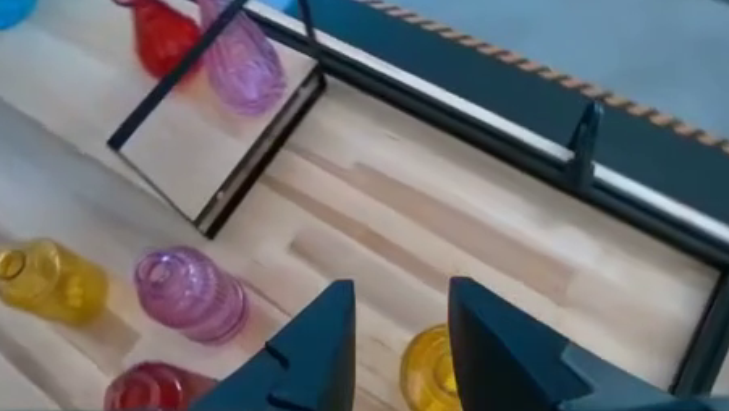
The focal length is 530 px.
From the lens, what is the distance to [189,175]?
47.8 centimetres

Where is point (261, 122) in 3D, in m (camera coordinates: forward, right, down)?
(0.493, -0.097, -0.078)

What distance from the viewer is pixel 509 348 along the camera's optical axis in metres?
0.073

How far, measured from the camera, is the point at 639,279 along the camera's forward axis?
0.449 metres

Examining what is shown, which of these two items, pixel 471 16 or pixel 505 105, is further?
pixel 471 16

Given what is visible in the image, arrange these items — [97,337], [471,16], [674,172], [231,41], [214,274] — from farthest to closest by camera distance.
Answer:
[471,16]
[674,172]
[97,337]
[231,41]
[214,274]

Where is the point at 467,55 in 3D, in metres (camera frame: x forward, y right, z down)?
(1.593, 0.311, -0.451)

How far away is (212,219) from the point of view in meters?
0.485

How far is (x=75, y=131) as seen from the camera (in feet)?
1.674

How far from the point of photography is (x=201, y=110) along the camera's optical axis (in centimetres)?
50.5

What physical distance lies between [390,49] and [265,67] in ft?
4.001

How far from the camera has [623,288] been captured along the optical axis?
0.447 meters

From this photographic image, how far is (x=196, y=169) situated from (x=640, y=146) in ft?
4.273

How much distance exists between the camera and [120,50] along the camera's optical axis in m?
0.545

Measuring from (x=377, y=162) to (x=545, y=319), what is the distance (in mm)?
209

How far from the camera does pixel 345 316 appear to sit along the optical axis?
0.280 feet

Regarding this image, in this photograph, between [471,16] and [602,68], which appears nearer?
[602,68]

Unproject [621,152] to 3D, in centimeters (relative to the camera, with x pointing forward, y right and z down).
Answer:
(141.3, 68.7, -14.0)

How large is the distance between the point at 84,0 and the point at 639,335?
0.651 meters

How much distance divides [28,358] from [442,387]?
1.236 ft

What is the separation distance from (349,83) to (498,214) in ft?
0.677

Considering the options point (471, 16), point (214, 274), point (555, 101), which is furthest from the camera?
point (471, 16)

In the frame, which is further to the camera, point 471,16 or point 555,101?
point 471,16
